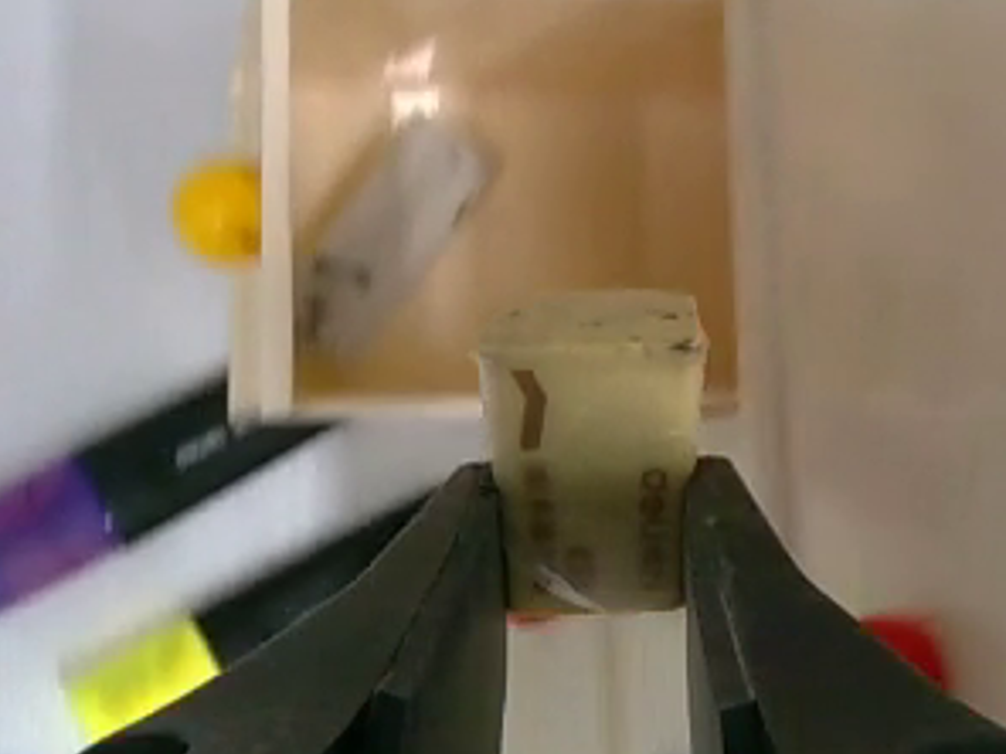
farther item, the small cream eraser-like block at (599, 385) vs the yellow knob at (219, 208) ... the yellow knob
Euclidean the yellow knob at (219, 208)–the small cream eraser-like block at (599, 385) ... 12.1 centimetres
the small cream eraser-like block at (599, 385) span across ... 2.1 centimetres
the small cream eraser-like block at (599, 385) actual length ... 3.4 centimetres
